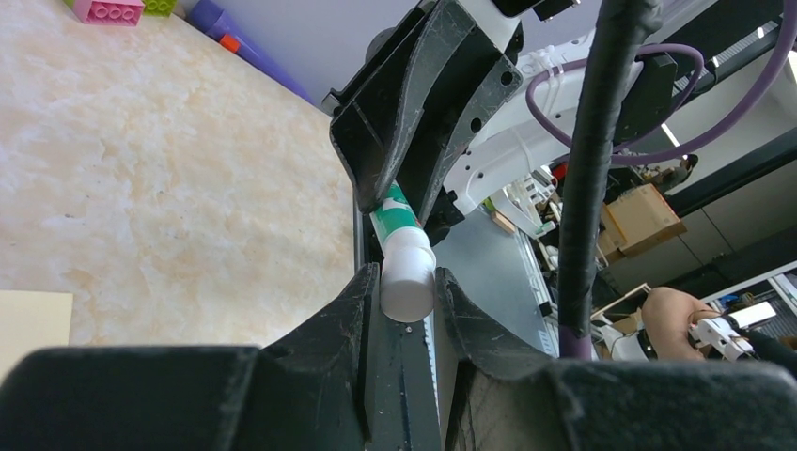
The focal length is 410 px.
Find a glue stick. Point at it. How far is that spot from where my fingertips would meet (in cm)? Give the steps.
Where the fingertips would meet: pixel (405, 278), depth: about 14.9 cm
Glue stick: pixel (411, 262), depth: about 14.3 cm
Forward = object depth - fingertip depth = 14.3 - 14.9 = -0.6 cm
Right of the fingertips: about 0.2 cm
Down from the fingertips: about -0.6 cm
Total distance = sqrt(forward^2 + right^2 + down^2) = sqrt((-0.6)^2 + 0.2^2 + (-0.6)^2) = 0.9 cm
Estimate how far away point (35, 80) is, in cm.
37.5
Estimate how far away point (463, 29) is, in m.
0.215
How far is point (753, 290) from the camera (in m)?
3.111
